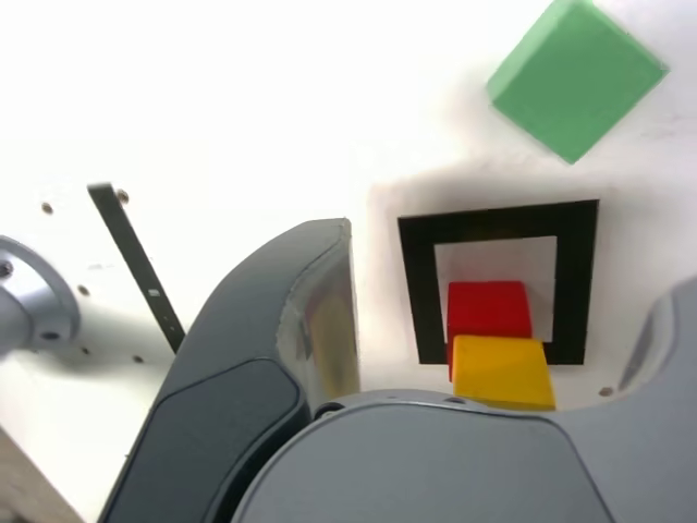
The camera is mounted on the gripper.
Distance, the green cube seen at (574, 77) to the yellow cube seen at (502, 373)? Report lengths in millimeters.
120 mm
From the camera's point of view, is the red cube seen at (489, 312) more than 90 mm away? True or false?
True
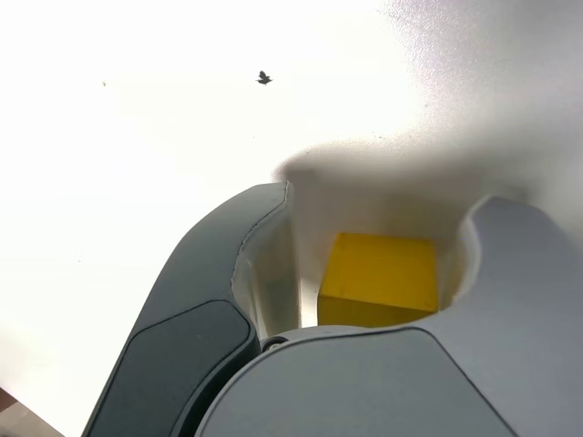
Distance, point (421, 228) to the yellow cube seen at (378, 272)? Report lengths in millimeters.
30 mm
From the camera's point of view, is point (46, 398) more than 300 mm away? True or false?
True
